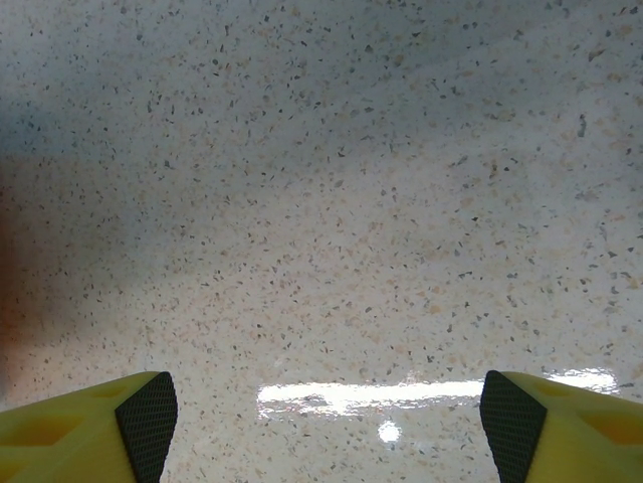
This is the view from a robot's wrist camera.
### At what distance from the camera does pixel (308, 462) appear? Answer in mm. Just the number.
207

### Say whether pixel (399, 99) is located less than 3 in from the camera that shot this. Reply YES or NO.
NO.

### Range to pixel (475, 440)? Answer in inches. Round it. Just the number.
7

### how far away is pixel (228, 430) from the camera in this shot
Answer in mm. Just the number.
224

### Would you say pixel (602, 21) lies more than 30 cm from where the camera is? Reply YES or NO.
NO.

